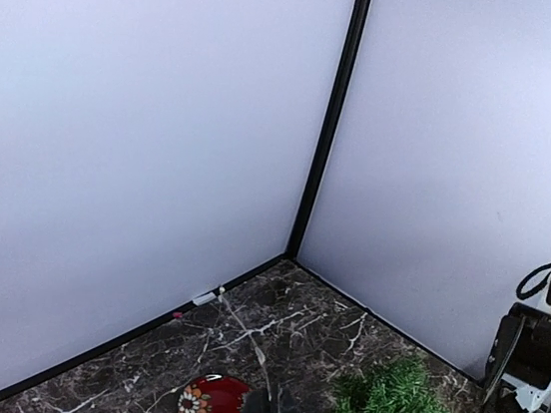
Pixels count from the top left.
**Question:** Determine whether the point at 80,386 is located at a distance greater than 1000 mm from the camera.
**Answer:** No.

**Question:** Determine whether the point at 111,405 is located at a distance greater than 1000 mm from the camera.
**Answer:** No.

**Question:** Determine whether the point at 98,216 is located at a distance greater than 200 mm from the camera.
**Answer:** Yes.

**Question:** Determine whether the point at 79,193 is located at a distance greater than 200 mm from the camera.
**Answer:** Yes.

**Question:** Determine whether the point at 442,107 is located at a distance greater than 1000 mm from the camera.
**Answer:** No.

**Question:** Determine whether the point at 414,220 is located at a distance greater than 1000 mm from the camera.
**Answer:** No.

